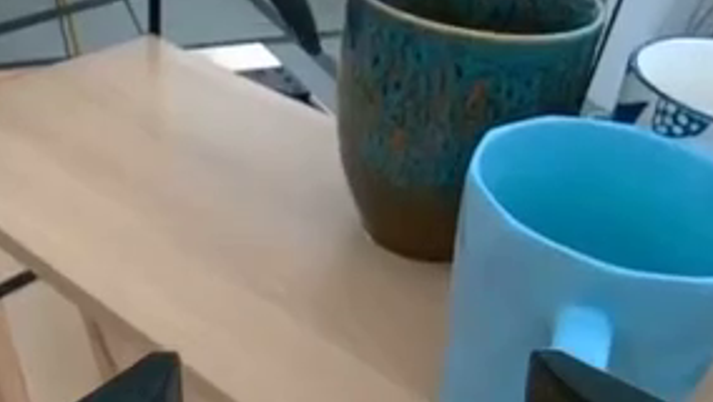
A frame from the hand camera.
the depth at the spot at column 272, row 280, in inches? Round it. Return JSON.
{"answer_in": 13}

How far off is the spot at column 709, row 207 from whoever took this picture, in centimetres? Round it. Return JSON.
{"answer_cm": 26}

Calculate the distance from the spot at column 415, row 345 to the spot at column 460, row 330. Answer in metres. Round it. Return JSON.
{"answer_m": 0.06}

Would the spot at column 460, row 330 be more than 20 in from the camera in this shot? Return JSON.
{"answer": false}

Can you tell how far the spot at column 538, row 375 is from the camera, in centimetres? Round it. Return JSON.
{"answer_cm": 10}

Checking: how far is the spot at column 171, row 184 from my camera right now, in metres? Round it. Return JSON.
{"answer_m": 0.39}

